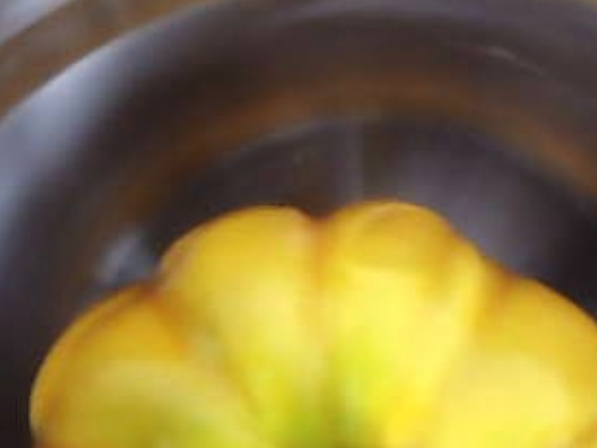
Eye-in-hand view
In this picture, how far from the camera is the pumpkin at (270, 363)? (in centimeters) Answer in JSON.
=> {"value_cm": 9.9}
Is the surface at (38, 46) nearer than 6 cm to the camera or not? Answer in JSON.
=> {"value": false}
Is the surface at (453, 38) in excess of 20 cm from the lens? Answer in JSON.
=> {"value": false}
